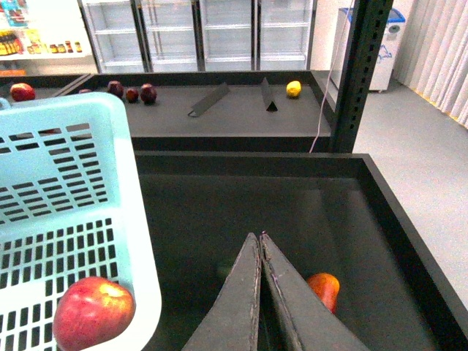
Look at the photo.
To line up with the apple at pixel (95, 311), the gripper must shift left.
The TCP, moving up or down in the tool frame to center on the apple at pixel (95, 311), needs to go 201 millimeters down.
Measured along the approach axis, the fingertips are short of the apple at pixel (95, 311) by 116 millimeters.
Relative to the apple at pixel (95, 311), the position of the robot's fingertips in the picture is higher.
